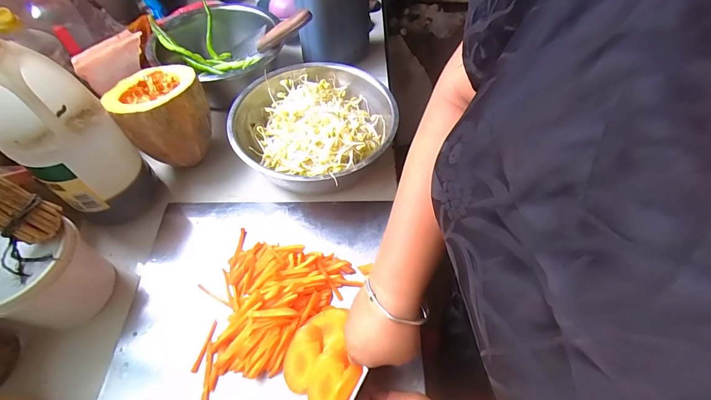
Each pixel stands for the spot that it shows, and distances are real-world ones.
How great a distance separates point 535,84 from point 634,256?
0.10 metres

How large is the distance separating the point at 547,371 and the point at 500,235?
0.07 metres

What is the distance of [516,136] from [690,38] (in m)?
0.07

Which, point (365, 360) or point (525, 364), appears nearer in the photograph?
point (525, 364)

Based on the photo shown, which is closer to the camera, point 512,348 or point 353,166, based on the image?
point 512,348

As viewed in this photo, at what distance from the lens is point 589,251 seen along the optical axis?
0.526 feet

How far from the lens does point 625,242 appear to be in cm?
14.7

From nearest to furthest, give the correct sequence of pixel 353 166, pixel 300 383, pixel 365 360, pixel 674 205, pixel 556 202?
1. pixel 674 205
2. pixel 556 202
3. pixel 365 360
4. pixel 300 383
5. pixel 353 166

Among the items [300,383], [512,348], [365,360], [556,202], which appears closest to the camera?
[556,202]

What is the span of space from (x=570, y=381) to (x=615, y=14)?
166mm

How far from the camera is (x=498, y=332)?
0.665 feet

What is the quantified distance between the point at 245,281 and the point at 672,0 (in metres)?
0.45

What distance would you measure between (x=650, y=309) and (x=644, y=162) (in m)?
0.06

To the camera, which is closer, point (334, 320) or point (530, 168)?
point (530, 168)

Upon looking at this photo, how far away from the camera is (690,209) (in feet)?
0.43

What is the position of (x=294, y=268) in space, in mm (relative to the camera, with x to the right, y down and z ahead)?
(-81, 90, 461)

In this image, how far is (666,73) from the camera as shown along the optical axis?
137mm

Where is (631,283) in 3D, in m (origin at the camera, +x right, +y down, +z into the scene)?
(0.115, 0.035, 0.145)

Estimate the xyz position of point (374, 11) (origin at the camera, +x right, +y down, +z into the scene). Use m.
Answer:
(0.049, -0.487, 0.899)

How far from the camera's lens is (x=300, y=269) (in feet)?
1.52

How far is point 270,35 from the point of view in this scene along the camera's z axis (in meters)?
0.62

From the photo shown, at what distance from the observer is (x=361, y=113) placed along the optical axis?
58.9cm

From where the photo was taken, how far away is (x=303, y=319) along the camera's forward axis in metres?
0.45
